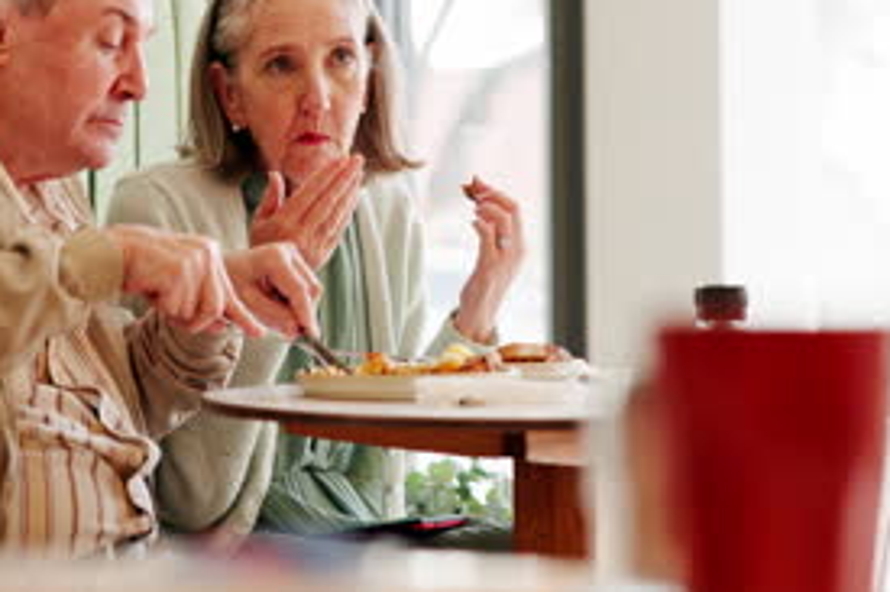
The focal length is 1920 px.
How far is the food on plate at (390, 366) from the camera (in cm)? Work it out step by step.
Opposite edges: (318, 360), (499, 361)
Physical span ~ 21.1 cm
Span in the image = sqrt((499 - 318)**2 + (361 - 360)**2) = 181 px
Distance = focal length * physical span / span in the image = 1920 * 21.1 / 181 = 223.8 cm
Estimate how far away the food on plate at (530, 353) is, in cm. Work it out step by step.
Opposite edges: (498, 355), (569, 352)
Physical span ~ 8.6 cm
Span in the image = sqrt((569 - 498)**2 + (355 - 352)**2) = 71 px
Distance = focal length * physical span / span in the image = 1920 * 8.6 / 71 = 232.6 cm
